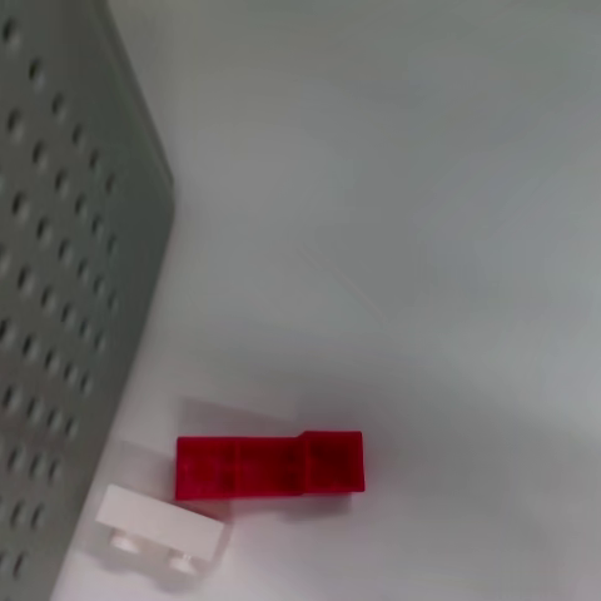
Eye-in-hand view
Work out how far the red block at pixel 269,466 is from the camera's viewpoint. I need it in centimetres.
19.5 cm
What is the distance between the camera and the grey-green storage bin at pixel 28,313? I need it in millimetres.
143 mm
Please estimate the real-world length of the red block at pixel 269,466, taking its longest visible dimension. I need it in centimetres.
4.7 cm
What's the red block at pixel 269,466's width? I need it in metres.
0.015 m
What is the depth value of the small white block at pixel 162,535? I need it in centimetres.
18.5 cm
